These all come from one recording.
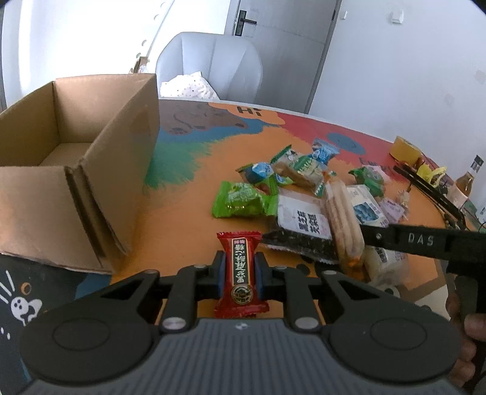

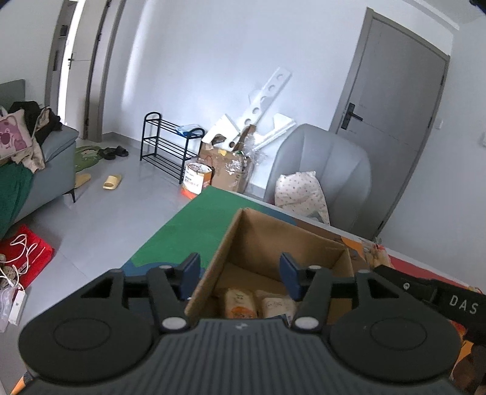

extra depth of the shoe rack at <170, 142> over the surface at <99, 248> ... 103.7 cm.
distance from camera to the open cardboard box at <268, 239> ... 30.6 cm.
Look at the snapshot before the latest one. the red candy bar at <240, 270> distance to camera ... 12.7 cm.
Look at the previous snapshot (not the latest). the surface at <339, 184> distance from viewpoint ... 20.1 cm.
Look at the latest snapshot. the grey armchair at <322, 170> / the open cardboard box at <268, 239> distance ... 84.4 cm.
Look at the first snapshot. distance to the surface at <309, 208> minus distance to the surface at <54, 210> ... 11.7 cm.
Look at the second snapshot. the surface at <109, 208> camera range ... 147.0 cm.
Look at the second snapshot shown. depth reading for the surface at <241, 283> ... 30.9 cm.
